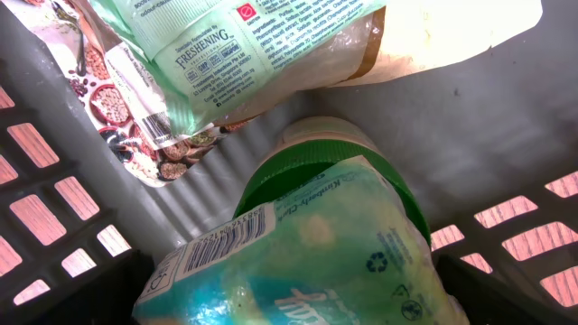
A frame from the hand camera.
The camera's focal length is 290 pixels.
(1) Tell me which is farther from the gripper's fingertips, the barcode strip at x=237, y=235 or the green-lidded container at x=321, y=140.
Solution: the green-lidded container
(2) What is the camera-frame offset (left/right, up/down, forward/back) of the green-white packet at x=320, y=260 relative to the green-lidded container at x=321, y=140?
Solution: 5 millimetres left, then 30 millimetres down, then 43 millimetres back
